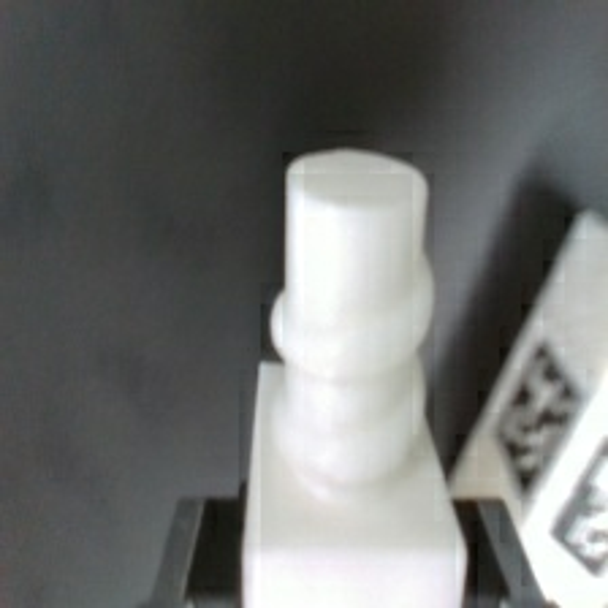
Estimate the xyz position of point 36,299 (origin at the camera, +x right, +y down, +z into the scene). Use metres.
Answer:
(-0.073, 0.000, 0.116)

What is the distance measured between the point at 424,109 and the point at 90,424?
105 mm

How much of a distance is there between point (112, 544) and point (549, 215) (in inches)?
5.50

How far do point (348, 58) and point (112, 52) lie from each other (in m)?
0.056

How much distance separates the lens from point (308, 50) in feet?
0.340

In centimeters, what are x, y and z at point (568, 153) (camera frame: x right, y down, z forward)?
(6.8, -2.1, 11.2)

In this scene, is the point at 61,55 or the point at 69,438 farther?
the point at 69,438

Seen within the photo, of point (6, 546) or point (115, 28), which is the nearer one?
point (115, 28)

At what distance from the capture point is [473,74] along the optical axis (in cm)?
10.6

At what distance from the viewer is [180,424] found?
12.6cm

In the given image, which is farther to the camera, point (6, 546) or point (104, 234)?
point (6, 546)

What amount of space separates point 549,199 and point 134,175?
0.109 m

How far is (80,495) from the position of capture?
0.429ft

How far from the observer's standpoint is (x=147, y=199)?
111 mm

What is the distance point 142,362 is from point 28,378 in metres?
0.032

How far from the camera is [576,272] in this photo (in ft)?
0.358

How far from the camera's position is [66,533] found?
13.4 centimetres

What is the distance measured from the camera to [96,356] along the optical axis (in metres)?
0.120

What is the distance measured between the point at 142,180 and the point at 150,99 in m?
0.012

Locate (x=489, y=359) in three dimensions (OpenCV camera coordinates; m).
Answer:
(0.053, 0.010, 0.125)

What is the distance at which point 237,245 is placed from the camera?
0.115 m
